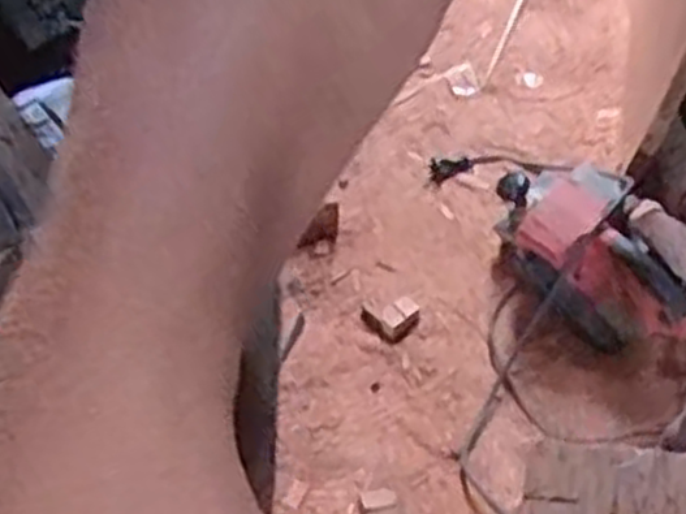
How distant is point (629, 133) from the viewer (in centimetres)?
159.2

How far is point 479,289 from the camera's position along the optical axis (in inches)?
64.15

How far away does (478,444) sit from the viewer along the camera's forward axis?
1421 mm

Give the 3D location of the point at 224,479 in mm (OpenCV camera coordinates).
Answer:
(-22, 42, 194)

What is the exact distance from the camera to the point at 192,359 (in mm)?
198

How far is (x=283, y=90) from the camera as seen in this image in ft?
0.818

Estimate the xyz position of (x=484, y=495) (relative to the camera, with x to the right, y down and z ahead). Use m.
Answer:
(0.194, 0.325, 1.379)

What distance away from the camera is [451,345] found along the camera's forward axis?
5.062ft

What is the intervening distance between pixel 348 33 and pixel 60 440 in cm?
13.7

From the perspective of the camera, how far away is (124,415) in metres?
0.192

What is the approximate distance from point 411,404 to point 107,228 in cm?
130.0

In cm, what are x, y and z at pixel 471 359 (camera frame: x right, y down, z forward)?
(19.2, 15.3, 150.9)

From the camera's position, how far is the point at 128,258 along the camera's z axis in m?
0.208

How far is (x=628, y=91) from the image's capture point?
1.765 metres
